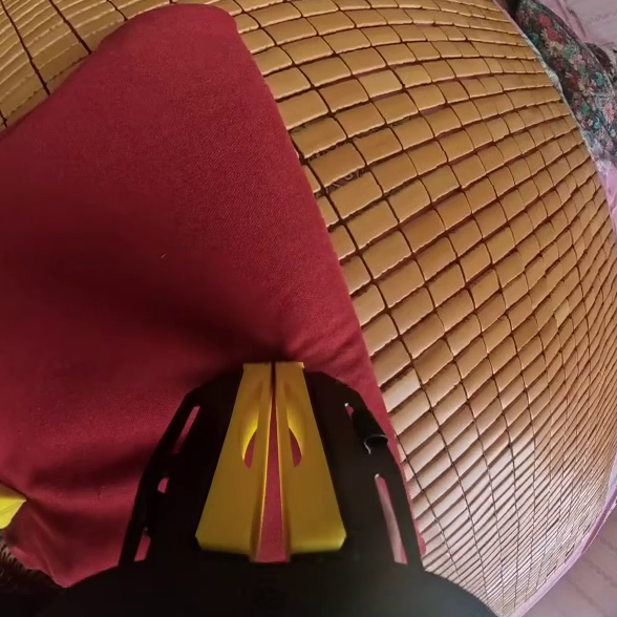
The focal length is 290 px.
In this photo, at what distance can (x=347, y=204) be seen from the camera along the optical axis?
7.57 inches

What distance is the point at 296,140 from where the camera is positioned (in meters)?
0.180

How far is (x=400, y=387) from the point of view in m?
0.211

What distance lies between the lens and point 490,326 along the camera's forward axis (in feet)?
0.788

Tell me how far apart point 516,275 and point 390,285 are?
0.146m

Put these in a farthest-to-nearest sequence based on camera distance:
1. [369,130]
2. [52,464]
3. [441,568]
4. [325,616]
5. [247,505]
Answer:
[441,568]
[369,130]
[52,464]
[247,505]
[325,616]

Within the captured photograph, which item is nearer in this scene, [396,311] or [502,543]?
[396,311]

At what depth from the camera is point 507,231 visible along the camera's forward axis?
23.8 centimetres

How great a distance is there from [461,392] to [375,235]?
0.494 feet

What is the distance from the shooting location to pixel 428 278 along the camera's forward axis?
0.214 meters

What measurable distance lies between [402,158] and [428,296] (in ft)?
0.340

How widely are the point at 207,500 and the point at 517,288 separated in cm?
30.1

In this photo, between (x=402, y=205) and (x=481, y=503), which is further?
(x=481, y=503)

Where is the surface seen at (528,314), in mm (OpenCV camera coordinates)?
(220, -4, 252)

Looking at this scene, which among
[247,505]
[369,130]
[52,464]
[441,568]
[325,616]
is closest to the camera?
[325,616]

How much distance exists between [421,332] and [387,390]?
51 millimetres

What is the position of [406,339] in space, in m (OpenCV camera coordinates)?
(0.073, 0.021, 0.212)

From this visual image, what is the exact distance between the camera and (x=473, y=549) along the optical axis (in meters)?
0.258

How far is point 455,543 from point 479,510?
0.152 feet

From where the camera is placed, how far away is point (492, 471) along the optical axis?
25.2 centimetres

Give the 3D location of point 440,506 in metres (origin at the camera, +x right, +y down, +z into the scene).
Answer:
(0.136, 0.183, 0.229)

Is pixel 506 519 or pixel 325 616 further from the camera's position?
pixel 506 519

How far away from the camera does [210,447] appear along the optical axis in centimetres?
7.1
